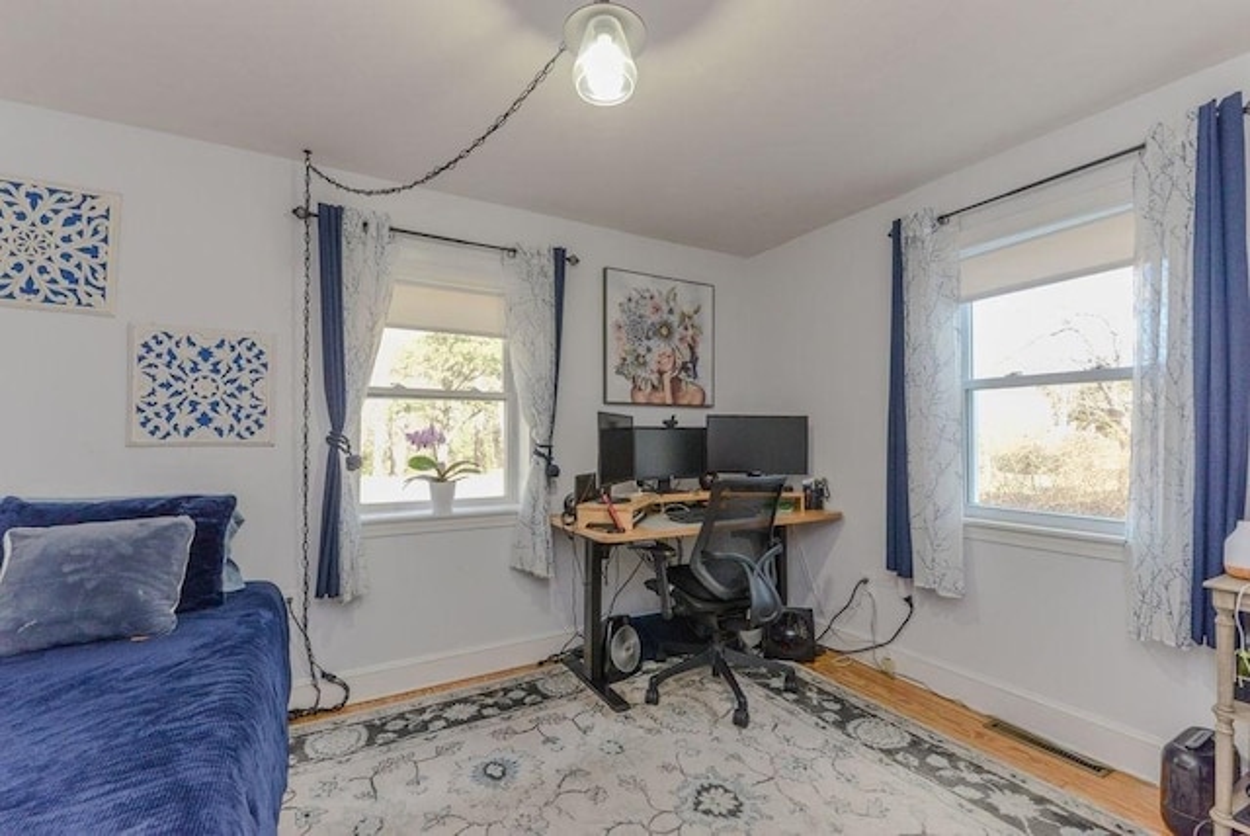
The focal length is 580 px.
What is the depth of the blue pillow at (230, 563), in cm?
223.0
